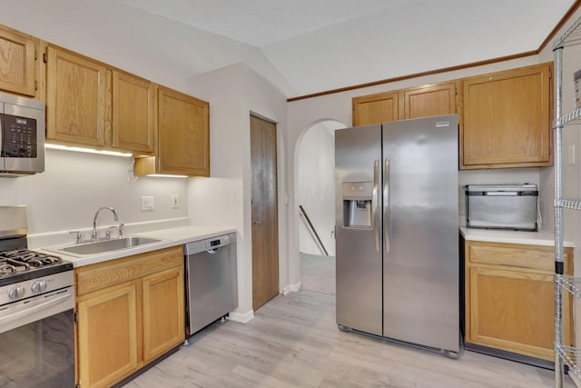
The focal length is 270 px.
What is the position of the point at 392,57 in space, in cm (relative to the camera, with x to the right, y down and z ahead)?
(103, -138, 278)

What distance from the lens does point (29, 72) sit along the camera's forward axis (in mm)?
1599

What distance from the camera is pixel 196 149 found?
2.70 m

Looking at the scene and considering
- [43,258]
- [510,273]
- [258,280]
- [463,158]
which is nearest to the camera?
[43,258]

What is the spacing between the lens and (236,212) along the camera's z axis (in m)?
2.71

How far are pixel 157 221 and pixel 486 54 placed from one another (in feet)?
11.3

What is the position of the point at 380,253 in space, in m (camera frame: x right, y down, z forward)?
(0.75, 0.50, 2.28)

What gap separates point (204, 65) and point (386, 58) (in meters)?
1.90

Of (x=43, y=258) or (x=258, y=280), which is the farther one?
(x=258, y=280)

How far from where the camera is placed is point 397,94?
263 cm

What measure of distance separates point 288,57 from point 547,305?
317 centimetres

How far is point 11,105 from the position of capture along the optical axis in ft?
4.95

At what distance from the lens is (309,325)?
261 centimetres

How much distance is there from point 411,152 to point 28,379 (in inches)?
106

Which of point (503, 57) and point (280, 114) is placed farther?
point (280, 114)

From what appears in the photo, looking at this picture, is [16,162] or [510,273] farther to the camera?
[510,273]

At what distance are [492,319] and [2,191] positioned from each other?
3.48m

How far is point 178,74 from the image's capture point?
283 centimetres

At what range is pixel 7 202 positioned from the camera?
5.74 feet

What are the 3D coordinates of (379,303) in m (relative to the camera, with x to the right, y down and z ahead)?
(0.74, 0.92, 2.30)

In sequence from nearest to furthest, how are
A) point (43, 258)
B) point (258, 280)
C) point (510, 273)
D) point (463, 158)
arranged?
point (43, 258)
point (510, 273)
point (463, 158)
point (258, 280)

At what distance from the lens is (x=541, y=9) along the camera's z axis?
208 cm

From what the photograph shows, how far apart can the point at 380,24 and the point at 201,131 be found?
1955mm
